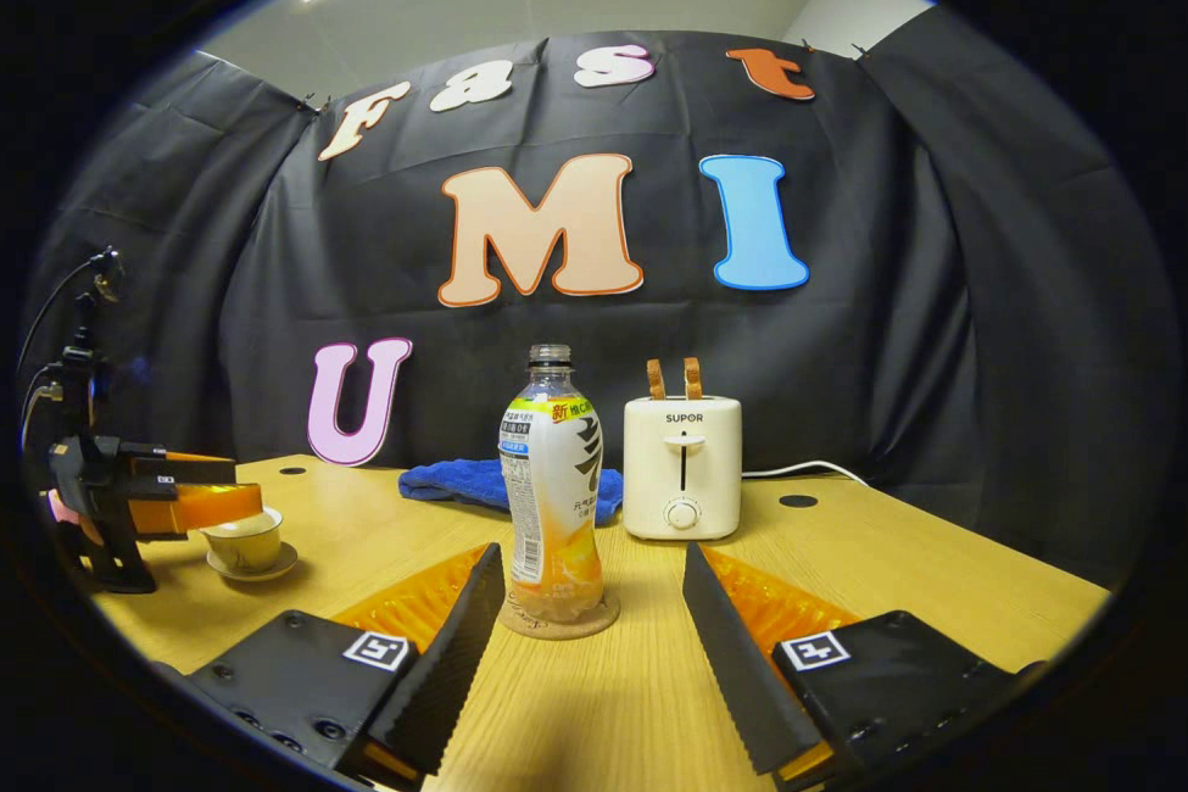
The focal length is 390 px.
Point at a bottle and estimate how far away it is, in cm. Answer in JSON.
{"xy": [550, 484], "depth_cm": 21.2}
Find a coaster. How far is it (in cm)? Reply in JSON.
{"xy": [558, 615], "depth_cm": 22.4}
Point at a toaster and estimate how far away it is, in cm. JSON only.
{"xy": [681, 464], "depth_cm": 38.1}
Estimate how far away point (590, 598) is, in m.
0.231
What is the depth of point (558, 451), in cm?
21.2
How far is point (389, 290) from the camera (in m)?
0.748
